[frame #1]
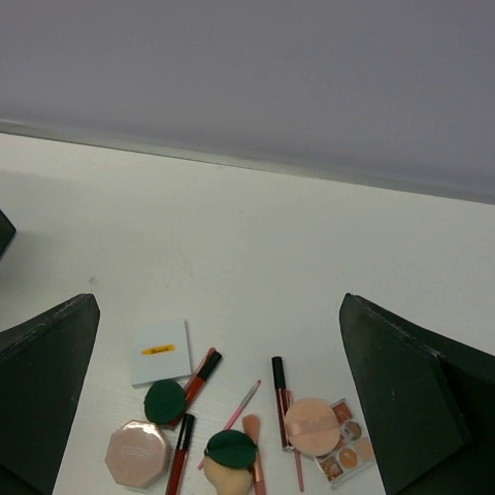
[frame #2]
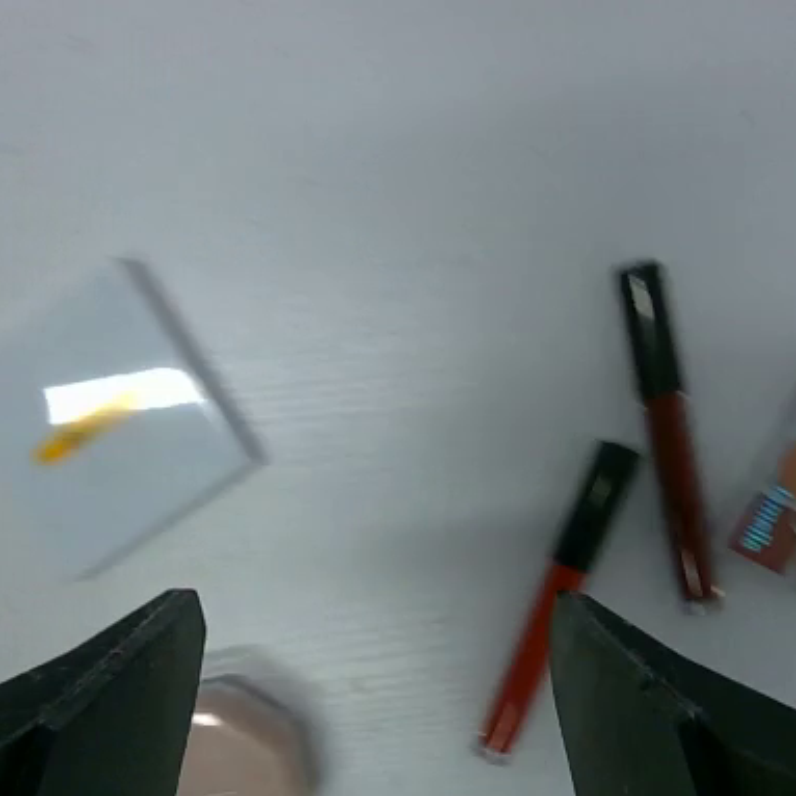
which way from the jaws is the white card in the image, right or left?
left
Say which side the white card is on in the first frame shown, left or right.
left
